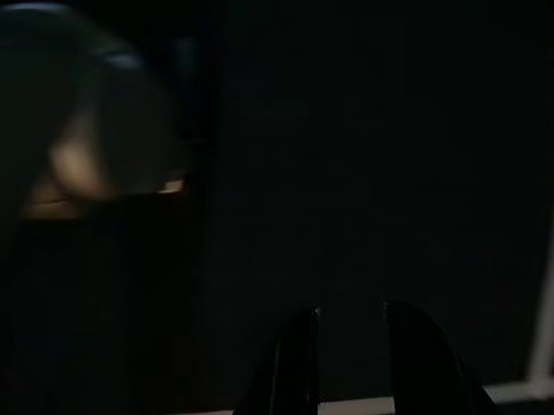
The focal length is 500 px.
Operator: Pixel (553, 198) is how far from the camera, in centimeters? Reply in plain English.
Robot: 69 centimeters from the camera.
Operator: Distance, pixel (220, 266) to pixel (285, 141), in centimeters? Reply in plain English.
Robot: Close to 18 centimeters.
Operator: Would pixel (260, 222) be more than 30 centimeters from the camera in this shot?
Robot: Yes
